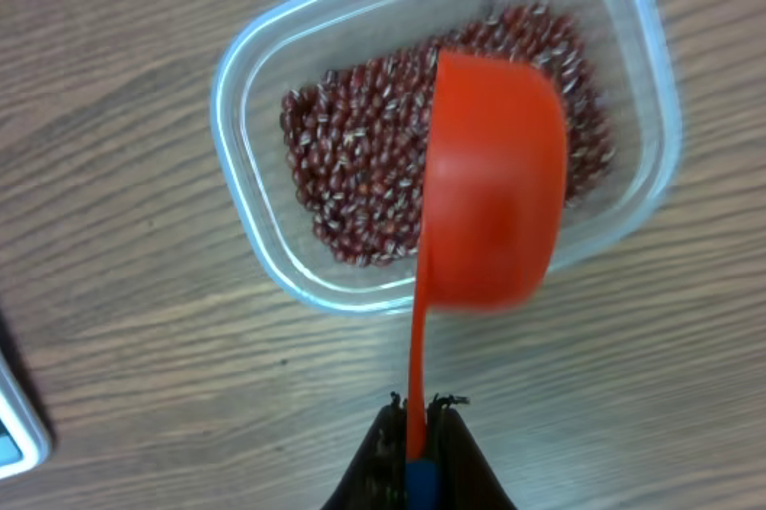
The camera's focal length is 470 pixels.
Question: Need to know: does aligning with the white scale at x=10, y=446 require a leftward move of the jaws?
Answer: Yes.

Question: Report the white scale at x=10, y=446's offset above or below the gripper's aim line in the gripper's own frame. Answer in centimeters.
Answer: Shift 12.6 cm down.

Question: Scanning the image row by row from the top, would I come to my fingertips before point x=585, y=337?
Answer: No.

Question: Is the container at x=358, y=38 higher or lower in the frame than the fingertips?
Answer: The container at x=358, y=38 is higher in the frame.

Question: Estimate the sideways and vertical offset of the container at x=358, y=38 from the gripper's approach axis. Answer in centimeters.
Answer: Shift 3.3 cm left and 7.3 cm up.

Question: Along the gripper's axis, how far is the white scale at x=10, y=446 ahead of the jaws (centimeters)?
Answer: Roughly 11.3 cm ahead of the tips.

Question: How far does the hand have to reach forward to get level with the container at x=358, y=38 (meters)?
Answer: 0.156 m in the pointing direction.

